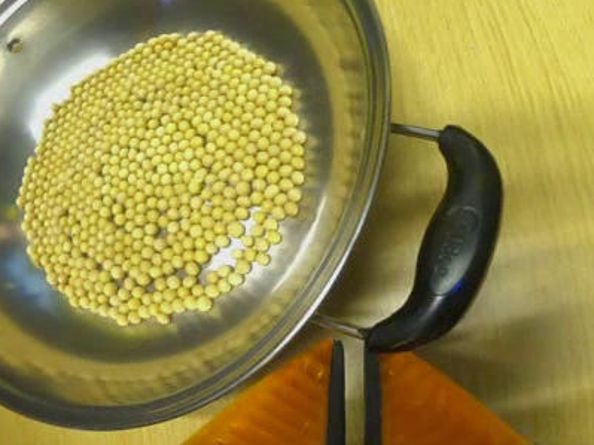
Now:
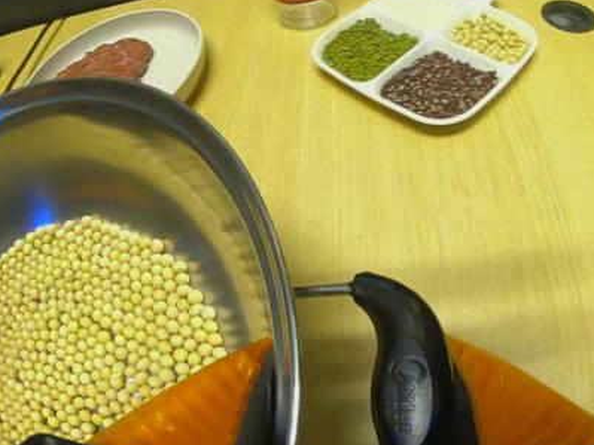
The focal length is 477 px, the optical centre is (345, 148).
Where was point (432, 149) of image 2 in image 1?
out of view
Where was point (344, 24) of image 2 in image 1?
out of view
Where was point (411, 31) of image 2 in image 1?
out of view
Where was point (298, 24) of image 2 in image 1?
out of view
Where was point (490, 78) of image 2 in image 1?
out of view
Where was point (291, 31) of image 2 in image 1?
out of view
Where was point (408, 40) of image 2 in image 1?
out of view
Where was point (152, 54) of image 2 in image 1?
out of view
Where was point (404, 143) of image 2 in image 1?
out of view
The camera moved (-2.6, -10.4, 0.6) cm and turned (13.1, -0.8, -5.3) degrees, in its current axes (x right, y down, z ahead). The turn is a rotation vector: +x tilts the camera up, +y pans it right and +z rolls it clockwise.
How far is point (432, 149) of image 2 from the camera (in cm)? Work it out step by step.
Match in image 1: out of view, so can't triangulate
Depth ~ 32.5 cm
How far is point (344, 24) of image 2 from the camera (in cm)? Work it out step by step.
Match in image 1: out of view, so can't triangulate
Depth ~ 41.7 cm
